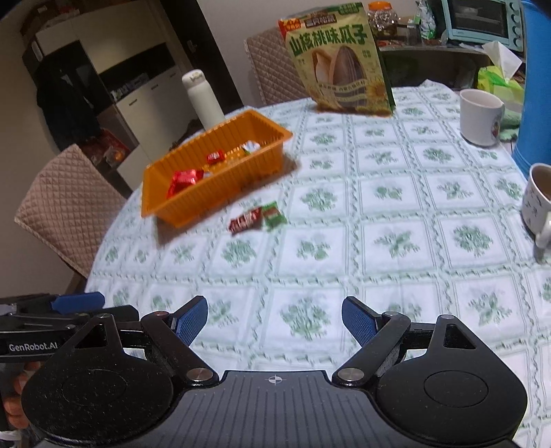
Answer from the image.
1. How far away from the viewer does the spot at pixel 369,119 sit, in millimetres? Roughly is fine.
About 464 mm.
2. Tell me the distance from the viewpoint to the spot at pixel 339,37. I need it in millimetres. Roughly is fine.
About 356 mm.
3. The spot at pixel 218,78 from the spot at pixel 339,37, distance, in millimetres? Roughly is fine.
About 2980 mm.
